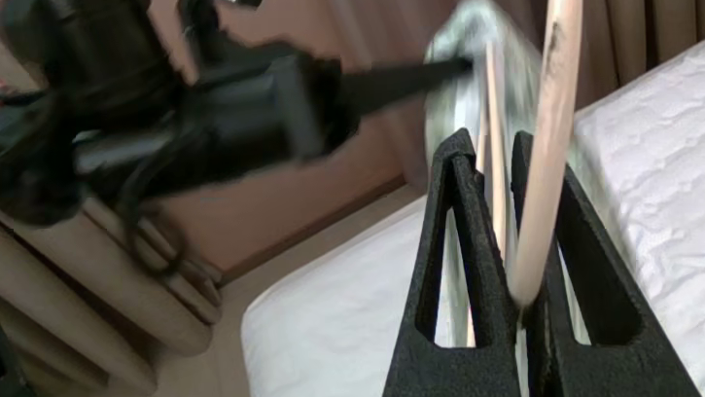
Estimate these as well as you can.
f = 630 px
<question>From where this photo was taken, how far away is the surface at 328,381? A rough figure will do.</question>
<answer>Approximately 3 feet</answer>
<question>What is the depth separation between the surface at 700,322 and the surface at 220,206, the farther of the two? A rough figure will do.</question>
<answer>Approximately 4 feet</answer>
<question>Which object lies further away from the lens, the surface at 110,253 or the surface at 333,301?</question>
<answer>The surface at 110,253</answer>
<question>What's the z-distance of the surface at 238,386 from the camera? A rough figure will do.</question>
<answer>Approximately 6 feet</answer>
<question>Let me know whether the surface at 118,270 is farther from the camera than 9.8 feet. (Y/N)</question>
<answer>N</answer>
